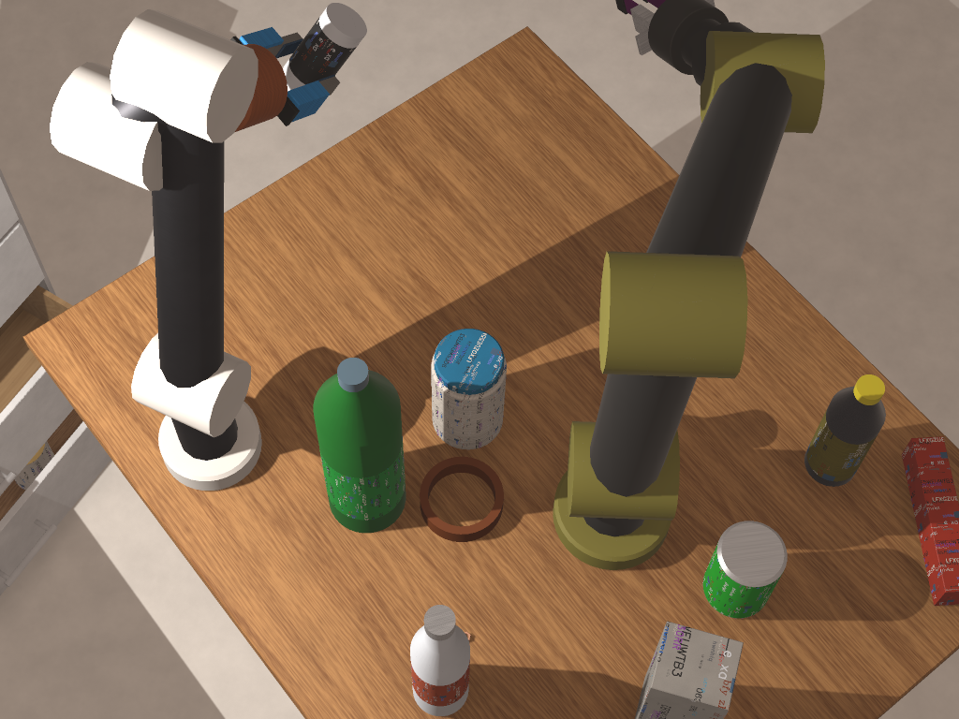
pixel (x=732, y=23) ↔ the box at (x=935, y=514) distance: 0.58 metres
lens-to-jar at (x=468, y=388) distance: 1.66 metres
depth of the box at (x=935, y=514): 1.72 metres
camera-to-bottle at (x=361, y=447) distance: 1.54 metres
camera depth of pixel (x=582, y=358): 1.86 metres
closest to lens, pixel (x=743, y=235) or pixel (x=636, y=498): pixel (x=743, y=235)
